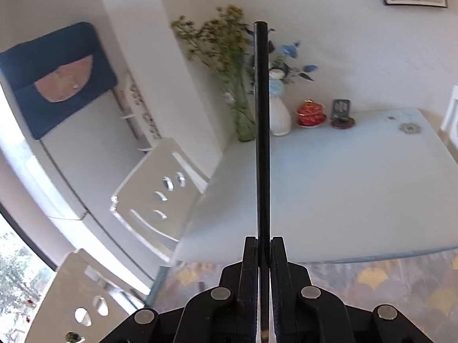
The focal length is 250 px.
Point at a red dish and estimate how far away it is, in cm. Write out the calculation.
Location: (311, 114)
Edge pixels: (297, 118), (323, 108)
Apparent size = √((323 − 297)² + (118 − 108)²) = 28 px
Real size ≈ 10.5 cm
Distance = focal length × real size ÷ apparent size = 250 × 10.5 ÷ 28 = 93.8 cm
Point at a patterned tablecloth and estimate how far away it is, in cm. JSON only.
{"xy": [416, 290], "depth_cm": 33.7}
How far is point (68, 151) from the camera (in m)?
0.802
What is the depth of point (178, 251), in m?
0.596
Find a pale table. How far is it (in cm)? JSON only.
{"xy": [356, 179], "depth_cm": 61.8}
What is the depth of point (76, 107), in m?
0.817
